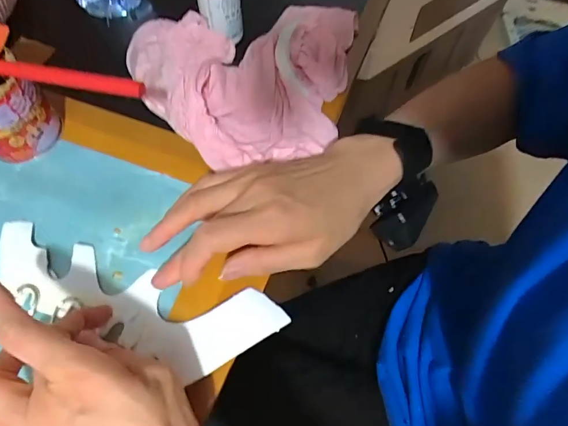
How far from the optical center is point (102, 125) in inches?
14.13

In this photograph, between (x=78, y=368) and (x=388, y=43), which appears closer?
(x=78, y=368)

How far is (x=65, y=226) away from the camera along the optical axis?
12.19 inches

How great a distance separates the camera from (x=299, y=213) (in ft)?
0.809

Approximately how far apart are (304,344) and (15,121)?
13.60 inches

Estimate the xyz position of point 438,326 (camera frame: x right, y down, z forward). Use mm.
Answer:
(148, 108, 381)

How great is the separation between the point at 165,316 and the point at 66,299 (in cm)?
7.1

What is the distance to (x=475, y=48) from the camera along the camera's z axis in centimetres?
106.7

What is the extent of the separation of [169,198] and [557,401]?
0.949ft

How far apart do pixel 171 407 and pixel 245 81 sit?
0.864 ft

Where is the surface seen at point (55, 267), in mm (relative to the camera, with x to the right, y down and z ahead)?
(-170, 40, 296)

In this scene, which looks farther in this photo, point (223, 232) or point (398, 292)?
point (398, 292)

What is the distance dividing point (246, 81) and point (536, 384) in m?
0.308

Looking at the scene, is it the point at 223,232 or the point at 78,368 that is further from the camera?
the point at 223,232

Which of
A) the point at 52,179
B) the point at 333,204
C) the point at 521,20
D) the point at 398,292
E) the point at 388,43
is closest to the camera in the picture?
the point at 333,204

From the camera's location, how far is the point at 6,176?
0.332m

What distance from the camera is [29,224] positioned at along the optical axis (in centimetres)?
31.0

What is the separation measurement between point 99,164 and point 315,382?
0.990ft

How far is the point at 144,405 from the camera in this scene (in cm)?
19.6

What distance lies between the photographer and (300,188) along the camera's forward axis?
0.260 meters

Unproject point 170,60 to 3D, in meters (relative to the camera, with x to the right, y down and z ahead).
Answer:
(-0.099, -0.133, 0.347)

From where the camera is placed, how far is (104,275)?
29.6 centimetres

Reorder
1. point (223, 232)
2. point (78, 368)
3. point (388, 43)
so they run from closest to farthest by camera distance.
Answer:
point (78, 368), point (223, 232), point (388, 43)
